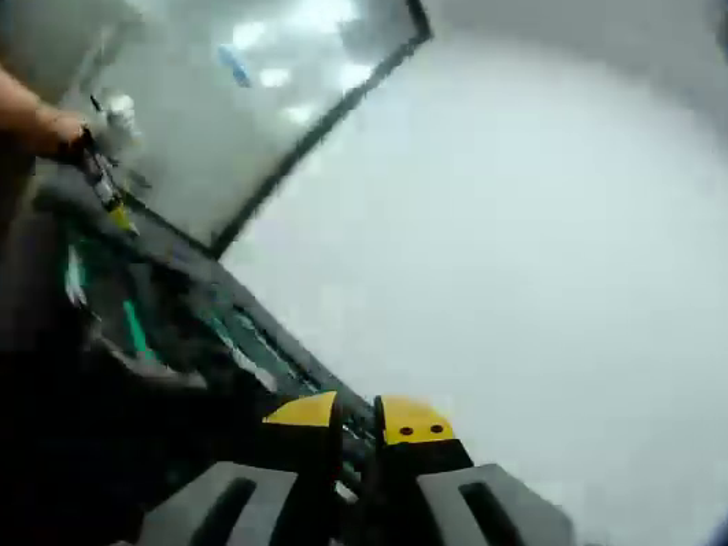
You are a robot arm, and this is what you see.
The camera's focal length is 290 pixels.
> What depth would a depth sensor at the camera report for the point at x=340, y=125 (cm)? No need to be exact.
106
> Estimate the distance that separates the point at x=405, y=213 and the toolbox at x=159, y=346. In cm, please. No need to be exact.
71
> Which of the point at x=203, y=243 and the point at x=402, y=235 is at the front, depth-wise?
point at x=402, y=235
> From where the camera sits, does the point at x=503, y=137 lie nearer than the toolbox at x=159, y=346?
No.
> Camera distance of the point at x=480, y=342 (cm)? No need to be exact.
62
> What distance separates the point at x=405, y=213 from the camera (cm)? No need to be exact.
81
